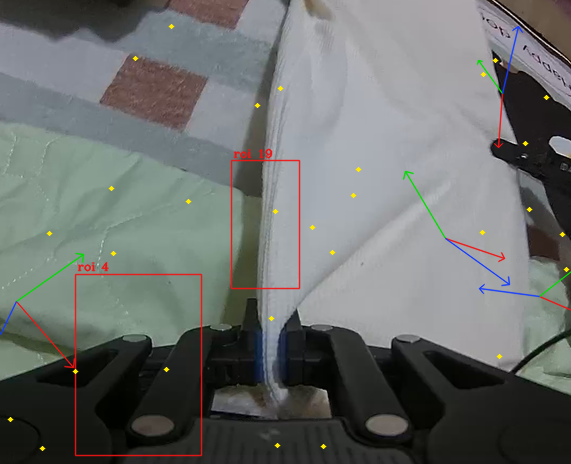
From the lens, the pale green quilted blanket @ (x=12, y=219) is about 18.3 cm away.
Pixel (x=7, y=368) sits 15.9 cm from the camera.
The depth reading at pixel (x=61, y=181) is 20.3 cm.
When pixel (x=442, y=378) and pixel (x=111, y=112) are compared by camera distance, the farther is pixel (x=111, y=112).
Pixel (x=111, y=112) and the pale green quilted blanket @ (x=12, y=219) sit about 11.0 cm from each other.
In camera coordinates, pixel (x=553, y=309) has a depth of 30.6 cm.
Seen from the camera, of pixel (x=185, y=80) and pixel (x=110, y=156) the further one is pixel (x=185, y=80).
